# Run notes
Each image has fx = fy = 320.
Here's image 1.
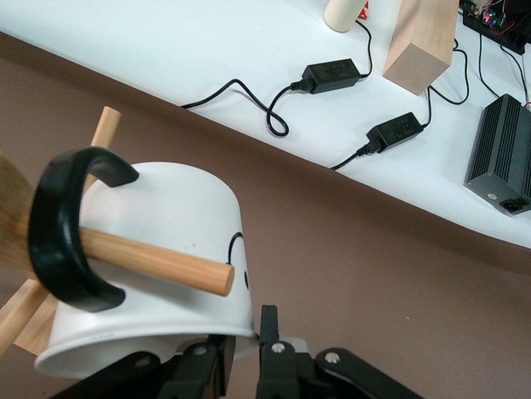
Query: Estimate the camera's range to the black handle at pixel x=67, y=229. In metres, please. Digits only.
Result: 0.09
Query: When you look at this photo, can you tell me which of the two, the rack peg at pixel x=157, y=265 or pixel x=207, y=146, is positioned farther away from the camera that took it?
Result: pixel x=207, y=146
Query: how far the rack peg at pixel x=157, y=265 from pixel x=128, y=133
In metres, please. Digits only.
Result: 0.42
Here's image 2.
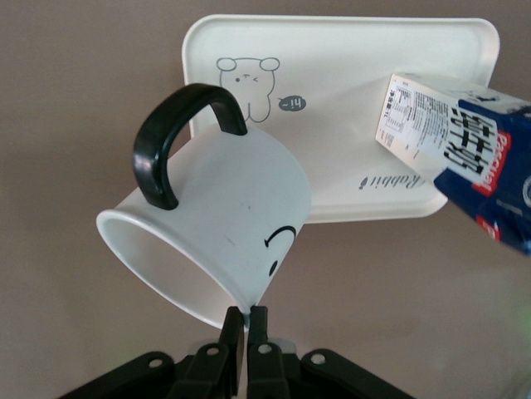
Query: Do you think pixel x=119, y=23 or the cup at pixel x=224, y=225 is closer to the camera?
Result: cup at pixel x=224, y=225
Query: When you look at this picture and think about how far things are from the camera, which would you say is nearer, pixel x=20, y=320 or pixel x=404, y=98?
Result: pixel x=404, y=98
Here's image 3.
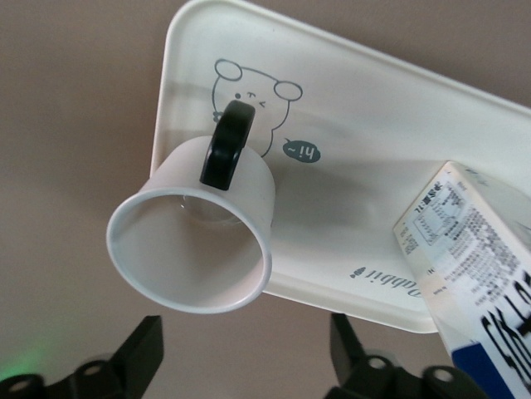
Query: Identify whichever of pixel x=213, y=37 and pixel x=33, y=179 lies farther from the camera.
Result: pixel x=33, y=179
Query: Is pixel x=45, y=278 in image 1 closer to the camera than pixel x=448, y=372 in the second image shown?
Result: Yes.
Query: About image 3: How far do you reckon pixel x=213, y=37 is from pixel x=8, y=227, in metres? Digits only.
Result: 0.27
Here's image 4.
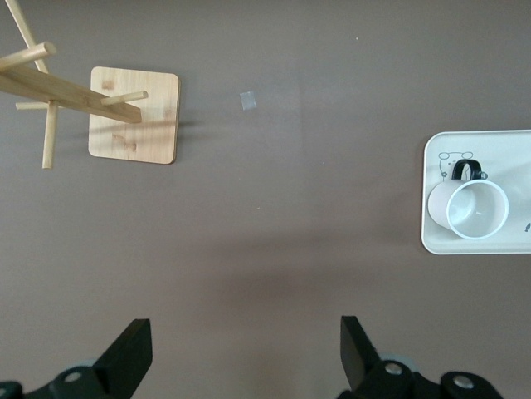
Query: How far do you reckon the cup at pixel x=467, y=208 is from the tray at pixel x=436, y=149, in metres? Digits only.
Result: 0.12
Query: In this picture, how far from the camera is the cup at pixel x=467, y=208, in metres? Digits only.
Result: 0.58
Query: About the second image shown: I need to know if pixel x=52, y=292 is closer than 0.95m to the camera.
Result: Yes.
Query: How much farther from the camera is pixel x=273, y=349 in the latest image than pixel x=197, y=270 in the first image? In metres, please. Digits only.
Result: 0.53
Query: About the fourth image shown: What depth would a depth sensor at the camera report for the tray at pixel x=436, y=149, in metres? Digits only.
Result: 0.56
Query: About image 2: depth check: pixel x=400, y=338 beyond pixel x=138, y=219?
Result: Yes.
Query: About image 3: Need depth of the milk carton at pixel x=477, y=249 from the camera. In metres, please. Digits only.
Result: 0.18
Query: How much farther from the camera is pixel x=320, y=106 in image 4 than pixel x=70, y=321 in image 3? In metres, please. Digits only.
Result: 0.19
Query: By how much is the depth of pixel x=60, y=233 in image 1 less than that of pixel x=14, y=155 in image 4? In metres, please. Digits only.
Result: 0.52
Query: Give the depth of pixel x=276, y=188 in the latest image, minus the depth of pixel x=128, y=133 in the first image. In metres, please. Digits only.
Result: 0.13
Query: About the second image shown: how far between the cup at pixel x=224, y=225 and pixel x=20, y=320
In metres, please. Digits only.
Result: 0.46
